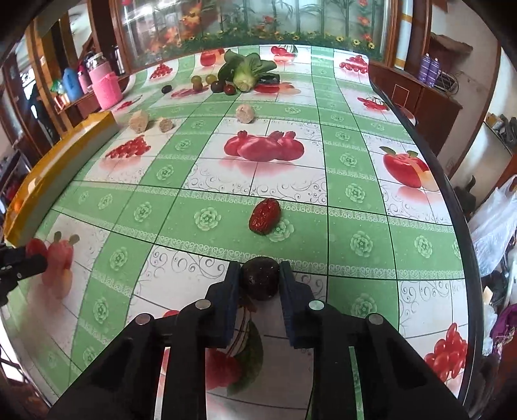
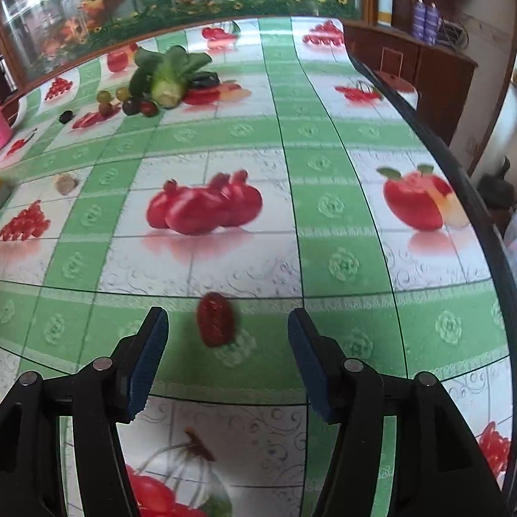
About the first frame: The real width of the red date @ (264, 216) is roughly 0.8 inches.
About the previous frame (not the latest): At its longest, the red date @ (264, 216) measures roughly 1.2 inches.
